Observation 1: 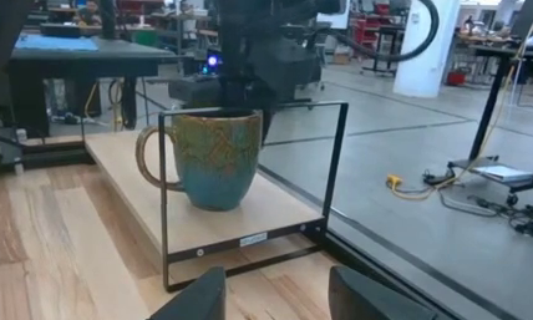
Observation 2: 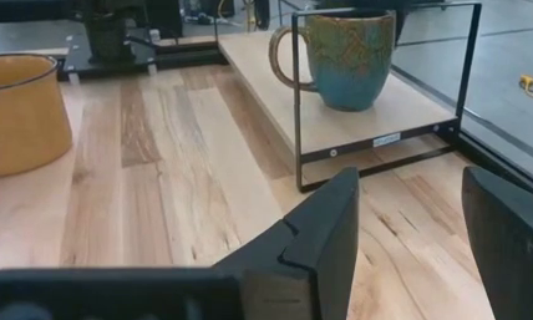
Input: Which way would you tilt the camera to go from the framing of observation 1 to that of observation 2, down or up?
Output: down
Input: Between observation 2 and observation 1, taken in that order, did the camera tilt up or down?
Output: up
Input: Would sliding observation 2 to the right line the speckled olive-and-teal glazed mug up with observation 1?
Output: no
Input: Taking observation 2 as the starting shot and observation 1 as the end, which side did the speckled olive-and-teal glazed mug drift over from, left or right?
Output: right
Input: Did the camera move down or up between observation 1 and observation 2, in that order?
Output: down
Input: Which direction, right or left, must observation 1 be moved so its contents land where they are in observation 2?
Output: right
